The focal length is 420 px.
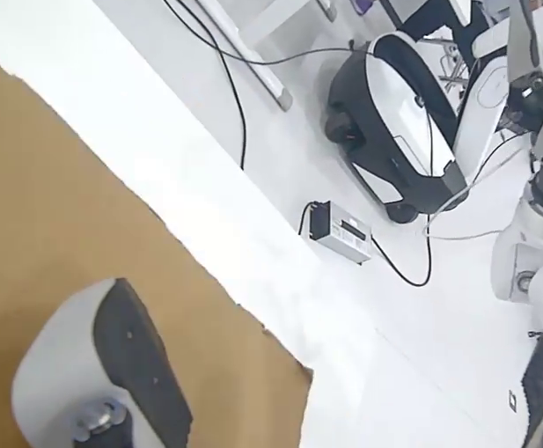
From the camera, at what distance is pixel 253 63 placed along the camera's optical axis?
4.817 ft

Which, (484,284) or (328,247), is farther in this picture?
(484,284)

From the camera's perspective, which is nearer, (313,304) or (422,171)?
(313,304)

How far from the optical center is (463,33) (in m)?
1.751

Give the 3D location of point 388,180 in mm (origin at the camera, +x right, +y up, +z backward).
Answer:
(466, 176, -1680)

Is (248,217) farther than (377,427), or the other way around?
(377,427)

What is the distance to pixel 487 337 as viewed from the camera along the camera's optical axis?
2255mm

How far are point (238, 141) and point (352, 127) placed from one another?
21.01 inches

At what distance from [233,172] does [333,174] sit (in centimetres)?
126.1

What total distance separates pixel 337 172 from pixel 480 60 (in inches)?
25.24

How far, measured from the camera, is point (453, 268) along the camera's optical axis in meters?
2.242

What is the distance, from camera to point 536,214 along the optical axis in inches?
12.52

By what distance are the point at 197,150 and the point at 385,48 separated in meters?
1.487

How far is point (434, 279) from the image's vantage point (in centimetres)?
204.2

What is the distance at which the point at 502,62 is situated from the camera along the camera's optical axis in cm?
141.4

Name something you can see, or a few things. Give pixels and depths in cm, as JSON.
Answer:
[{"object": "floor", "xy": [162, 46], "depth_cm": 122.7}]

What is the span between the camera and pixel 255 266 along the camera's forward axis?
39.3 cm

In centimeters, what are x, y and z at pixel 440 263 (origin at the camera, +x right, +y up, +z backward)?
(89.4, -19.9, -213.7)
